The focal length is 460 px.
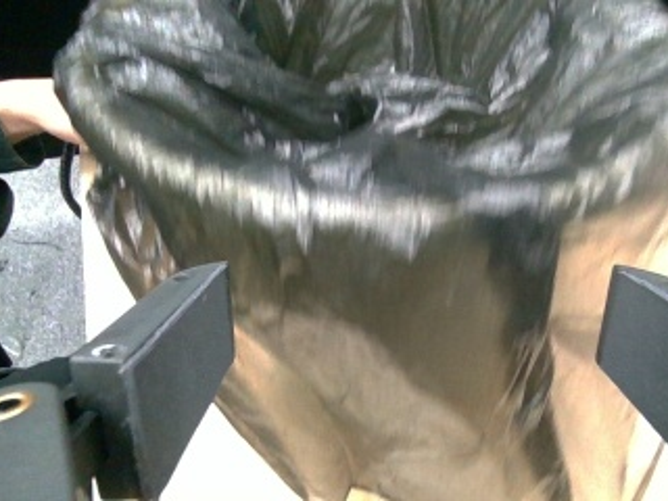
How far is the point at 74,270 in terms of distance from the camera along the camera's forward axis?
128.5 centimetres

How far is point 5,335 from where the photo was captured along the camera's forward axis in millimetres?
1163

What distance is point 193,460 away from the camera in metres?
0.256

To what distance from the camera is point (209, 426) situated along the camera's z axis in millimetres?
268

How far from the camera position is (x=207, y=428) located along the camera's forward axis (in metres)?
0.267

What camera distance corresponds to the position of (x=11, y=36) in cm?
102.7

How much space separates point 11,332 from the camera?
1165 millimetres

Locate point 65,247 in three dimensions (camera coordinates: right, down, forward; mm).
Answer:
(-753, -9, 1340)

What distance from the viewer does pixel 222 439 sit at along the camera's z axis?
26.3cm

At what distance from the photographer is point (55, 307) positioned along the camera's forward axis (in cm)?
120.8

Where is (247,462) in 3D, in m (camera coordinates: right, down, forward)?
(-0.047, 0.117, 0.254)

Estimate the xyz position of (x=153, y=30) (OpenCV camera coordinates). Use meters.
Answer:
(-0.076, -0.094, 0.198)
